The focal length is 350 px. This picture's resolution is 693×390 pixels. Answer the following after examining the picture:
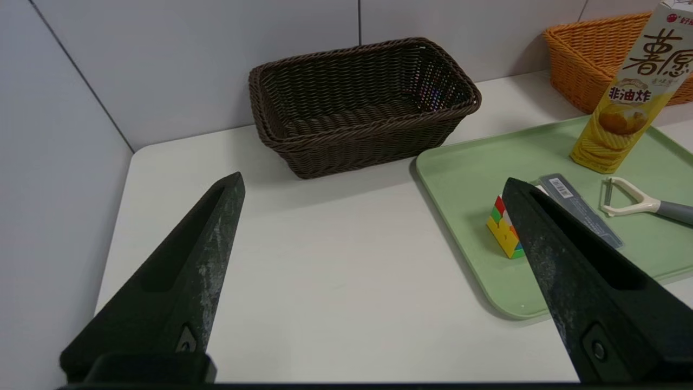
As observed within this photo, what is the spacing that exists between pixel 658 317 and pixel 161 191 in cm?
56.0

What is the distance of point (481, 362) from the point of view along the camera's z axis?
336 mm

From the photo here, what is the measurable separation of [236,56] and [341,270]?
0.353m

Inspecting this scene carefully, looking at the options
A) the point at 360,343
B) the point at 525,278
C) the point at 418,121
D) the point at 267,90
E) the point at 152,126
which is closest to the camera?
the point at 360,343

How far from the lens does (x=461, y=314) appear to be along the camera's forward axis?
36.9 centimetres

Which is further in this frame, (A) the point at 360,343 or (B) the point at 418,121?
(B) the point at 418,121

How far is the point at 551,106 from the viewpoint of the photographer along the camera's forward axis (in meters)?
0.597

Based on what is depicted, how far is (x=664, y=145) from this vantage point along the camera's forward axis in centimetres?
51.3

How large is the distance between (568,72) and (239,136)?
560 millimetres

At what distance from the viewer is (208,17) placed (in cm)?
47.1

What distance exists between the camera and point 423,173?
506 millimetres

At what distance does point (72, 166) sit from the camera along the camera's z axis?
428mm

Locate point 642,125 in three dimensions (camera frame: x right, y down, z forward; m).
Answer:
(0.364, -0.088, 0.424)

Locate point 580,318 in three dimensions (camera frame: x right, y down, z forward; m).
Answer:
(0.055, 0.028, 0.081)

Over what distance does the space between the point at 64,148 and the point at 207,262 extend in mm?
460

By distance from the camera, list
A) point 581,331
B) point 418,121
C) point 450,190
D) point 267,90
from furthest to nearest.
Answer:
1. point 267,90
2. point 450,190
3. point 418,121
4. point 581,331

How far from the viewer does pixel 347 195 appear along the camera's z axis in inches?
19.26

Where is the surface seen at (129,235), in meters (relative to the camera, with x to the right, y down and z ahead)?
(-0.290, 0.051, 0.464)

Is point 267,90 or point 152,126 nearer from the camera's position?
point 267,90

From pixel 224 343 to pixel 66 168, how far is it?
288 mm

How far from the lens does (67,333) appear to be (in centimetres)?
36.5

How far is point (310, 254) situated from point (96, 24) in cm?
40.3
